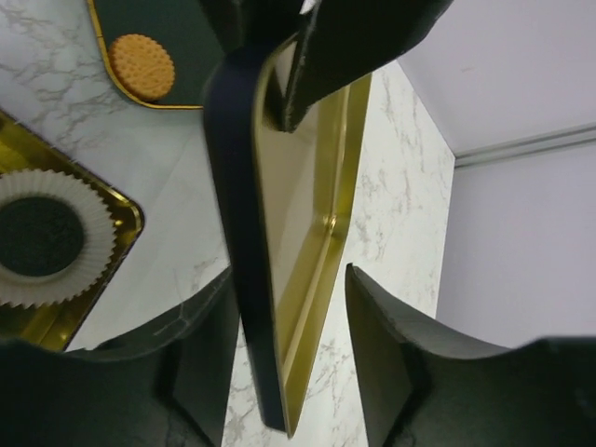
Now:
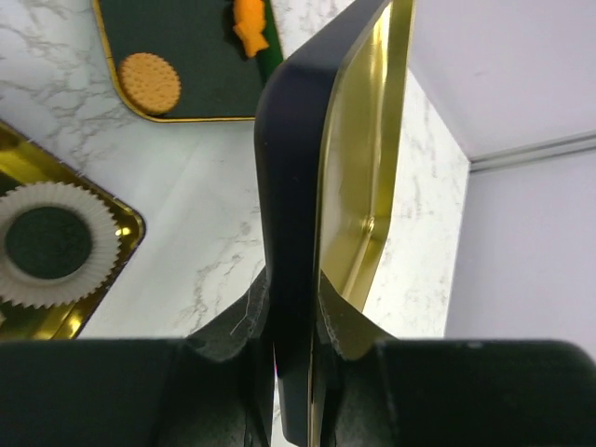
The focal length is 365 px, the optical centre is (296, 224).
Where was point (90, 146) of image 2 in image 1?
[79, 133]
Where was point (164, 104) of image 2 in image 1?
[158, 90]
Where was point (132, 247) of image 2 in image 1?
[129, 240]
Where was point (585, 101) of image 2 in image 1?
[567, 97]
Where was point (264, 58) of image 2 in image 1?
hidden
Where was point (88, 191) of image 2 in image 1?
[81, 180]
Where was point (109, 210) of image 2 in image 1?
[103, 201]
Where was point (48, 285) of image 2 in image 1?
[37, 283]
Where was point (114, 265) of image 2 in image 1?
[109, 261]
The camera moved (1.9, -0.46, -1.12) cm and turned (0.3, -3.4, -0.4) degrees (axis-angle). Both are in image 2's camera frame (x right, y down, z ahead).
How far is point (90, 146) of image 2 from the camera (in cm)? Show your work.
Match in image 1: (79, 133)
Lens distortion: small
With the camera's turn undone = (79, 133) rotated by (-0.3, 3.4, 0.4) degrees = (108, 137)
Shift in x = 108 − 90 = 18 px
Pixels from centre = 108 − 296 = -188 px
Depth = (focal length × move right − pixels from centre × move ahead) ÷ shift = (365 × 1.9 − (-188) × (-1.12)) ÷ 18 = (693.5 − 210.56) ÷ 18 = 482.94 ÷ 18 = 26.8 cm
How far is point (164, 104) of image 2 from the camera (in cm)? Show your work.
Match in image 1: (158, 90)
Lens distortion: small
With the camera's turn undone = (158, 90) rotated by (-0.3, 3.4, 0.4) degrees = (183, 94)
Shift in x = 183 − 164 = 19 px
Pixels from centre = 183 − 296 = -113 px
Depth = (focal length × move right − pixels from centre × move ahead) ÷ shift = (365 × 1.9 − (-113) × (-1.12)) ÷ 19 = (693.5 − 126.56) ÷ 19 = 566.94 ÷ 19 = 29.8 cm
